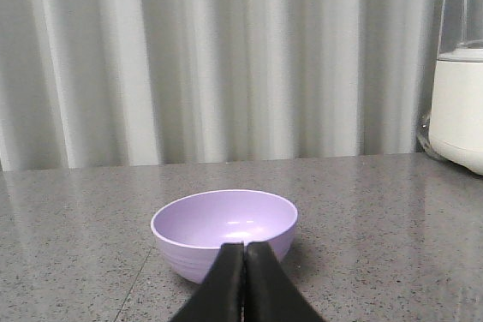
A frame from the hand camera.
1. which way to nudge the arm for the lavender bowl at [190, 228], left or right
left
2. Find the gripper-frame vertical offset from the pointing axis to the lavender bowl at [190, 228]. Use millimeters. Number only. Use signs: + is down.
140
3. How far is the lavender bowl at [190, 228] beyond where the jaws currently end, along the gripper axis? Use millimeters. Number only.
275
